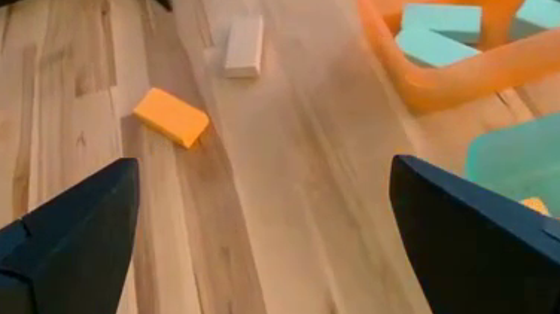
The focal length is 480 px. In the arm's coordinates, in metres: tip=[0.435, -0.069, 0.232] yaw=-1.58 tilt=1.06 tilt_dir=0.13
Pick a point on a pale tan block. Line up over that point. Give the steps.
Pale tan block: pixel (245, 45)
Where the gripper would land: below the picture
Offset right in the picture: about -0.045 m
Offset up in the picture: about 0.262 m
Picture right, in the arm's axes = (cos(yaw), sin(yaw)) = (cos(-1.58), sin(-1.58)) = (-0.009, -1.000)
Picture up, in the arm's axes = (-sin(yaw), cos(yaw)) = (1.000, -0.009)
Move = offset right * picture right + offset up * picture up = -0.045 * (-0.009, -1.000) + 0.262 * (1.000, -0.009) = (0.262, 0.043) m
Target = tip + move = (0.435, -0.069) + (0.262, 0.043) = (0.697, -0.026) m
Distance to move = sqrt(0.262^2 + 0.043^2) = 0.266 m
Lined up before moving (within 0.02 m)? 0.266 >= 0.02, so no
